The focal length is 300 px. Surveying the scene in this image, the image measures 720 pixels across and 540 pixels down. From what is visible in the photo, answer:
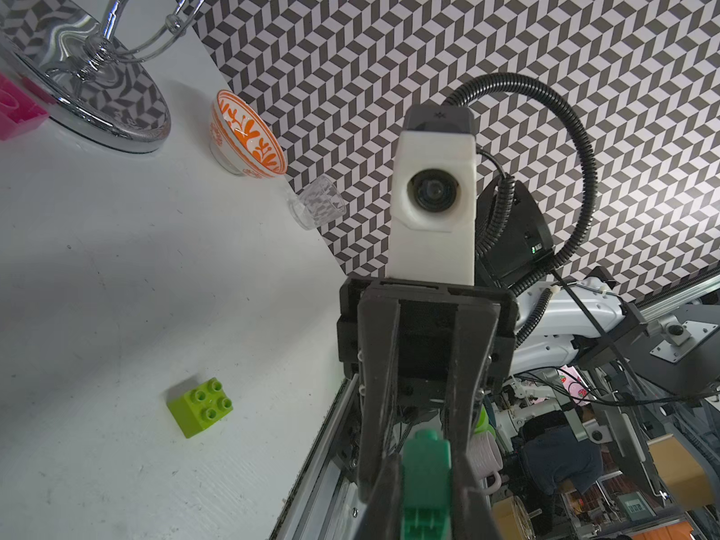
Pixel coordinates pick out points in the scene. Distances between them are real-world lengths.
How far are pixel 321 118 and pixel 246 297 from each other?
1.420 ft

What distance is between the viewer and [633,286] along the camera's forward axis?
58.5cm

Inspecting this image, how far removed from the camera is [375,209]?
697 mm

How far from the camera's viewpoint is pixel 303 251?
22.81 inches

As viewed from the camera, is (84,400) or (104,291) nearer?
(84,400)

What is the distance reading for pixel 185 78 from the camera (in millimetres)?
512

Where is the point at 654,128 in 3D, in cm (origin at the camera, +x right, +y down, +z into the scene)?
(55.0, -25.3, 49.7)

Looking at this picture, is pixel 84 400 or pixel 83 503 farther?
pixel 84 400

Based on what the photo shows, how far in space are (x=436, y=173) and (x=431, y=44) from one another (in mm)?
589

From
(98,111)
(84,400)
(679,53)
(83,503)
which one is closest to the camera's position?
(83,503)

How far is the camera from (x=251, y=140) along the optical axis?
0.512 metres

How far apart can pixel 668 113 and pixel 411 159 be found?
696 mm

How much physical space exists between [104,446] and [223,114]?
359 millimetres

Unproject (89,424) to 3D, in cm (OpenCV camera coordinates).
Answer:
(-17.3, 9.5, 22.4)

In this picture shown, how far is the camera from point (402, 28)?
1.932ft

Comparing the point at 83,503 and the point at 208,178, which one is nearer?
the point at 83,503

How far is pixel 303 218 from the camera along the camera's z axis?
61.8 centimetres

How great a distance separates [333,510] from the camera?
0.331 meters

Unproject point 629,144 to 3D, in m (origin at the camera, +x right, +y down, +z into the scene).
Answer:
(0.516, -0.230, 0.515)

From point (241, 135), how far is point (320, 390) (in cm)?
36.8

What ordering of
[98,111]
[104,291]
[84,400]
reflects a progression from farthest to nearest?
[98,111] > [104,291] > [84,400]

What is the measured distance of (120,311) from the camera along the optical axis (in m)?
0.275

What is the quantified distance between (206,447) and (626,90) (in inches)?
31.21
